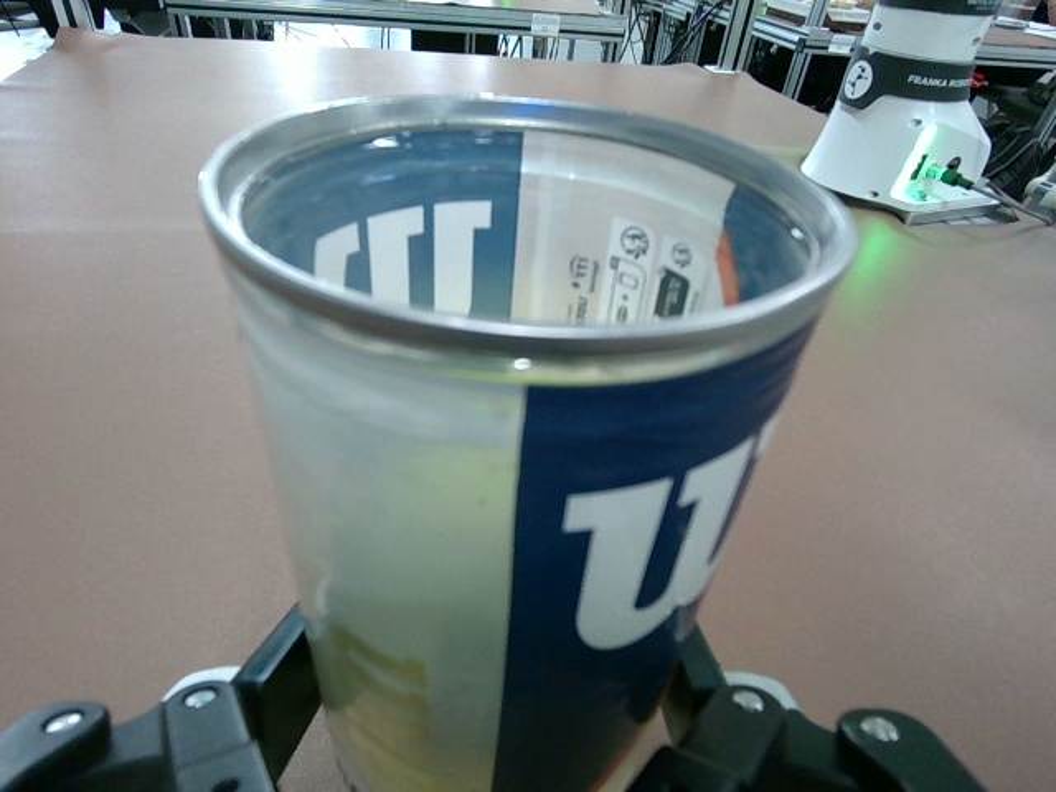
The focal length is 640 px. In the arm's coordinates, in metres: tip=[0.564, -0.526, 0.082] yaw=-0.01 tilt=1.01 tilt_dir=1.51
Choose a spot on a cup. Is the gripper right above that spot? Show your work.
Cup: pixel (497, 565)
Spot straight below the gripper: (484, 781)
Error right in the image ≈ -0.001 m
Error up in the image ≈ -0.036 m (as if seen from straight overhead; perspective puts the point's pixel above the landing spot)
Image right, in the arm's axes = (cos(yaw), sin(yaw)) = (cos(-0.01), sin(-0.01)) = (1.000, -0.010)
Image up, in the arm's axes = (-sin(yaw), cos(yaw)) = (0.010, 1.000)
Move = error right · image right + error up · image up = -0.001 · (1.000, -0.010) + (-0.036) · (0.010, 1.000) = (-0.001, -0.036) m
New position = tip + move = (0.564, -0.526) + (-0.001, -0.036) = (0.563, -0.562) m
Length of the move = √((-0.001)² + (-0.036)²) = 0.036 m
Lined up (within 0.02 m)? 0.036 ≥ 0.02, so no
